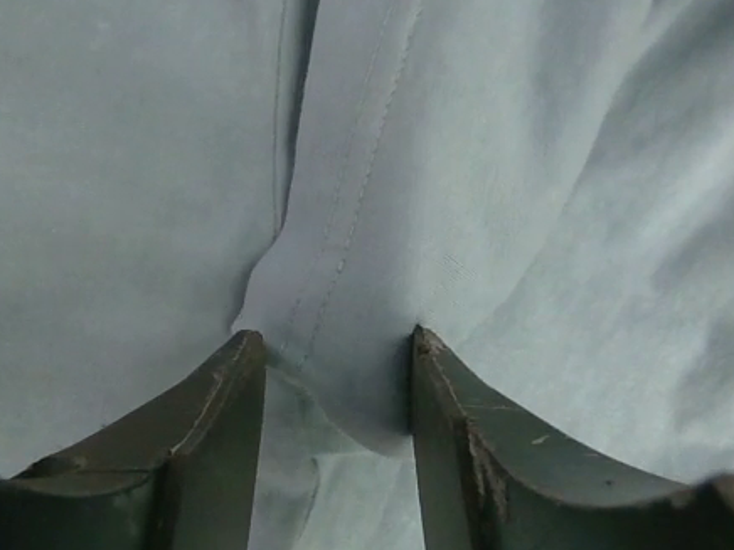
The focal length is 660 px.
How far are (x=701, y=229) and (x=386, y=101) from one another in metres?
0.104

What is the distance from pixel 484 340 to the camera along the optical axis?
7.11 inches

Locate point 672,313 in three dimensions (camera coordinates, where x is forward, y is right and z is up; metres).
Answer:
(0.195, 0.088, -0.011)

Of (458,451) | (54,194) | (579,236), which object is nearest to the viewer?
(458,451)

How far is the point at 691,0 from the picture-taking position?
0.182 meters

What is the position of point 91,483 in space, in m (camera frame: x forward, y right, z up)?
(0.064, -0.027, -0.021)

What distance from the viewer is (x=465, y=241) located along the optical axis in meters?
0.162

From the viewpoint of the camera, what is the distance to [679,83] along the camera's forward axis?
182 millimetres

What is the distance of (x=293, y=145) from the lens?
0.160 meters

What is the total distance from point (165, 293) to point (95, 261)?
0.018 m

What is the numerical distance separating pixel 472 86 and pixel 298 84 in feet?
0.136

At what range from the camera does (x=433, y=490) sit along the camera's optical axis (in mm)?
109

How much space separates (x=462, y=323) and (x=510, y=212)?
0.031 m

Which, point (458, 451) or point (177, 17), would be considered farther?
point (177, 17)

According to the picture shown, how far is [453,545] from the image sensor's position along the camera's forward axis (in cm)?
9.1

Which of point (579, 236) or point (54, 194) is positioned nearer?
point (54, 194)

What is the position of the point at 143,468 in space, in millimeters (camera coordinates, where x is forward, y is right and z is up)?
(72, -25, -22)

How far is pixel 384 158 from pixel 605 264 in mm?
75

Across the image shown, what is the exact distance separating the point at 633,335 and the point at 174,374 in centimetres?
12.8

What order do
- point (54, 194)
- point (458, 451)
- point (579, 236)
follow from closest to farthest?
point (458, 451) < point (54, 194) < point (579, 236)

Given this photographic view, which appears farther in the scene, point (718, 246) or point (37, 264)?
point (718, 246)

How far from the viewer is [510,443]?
8.4 centimetres

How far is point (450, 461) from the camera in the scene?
9.3 cm
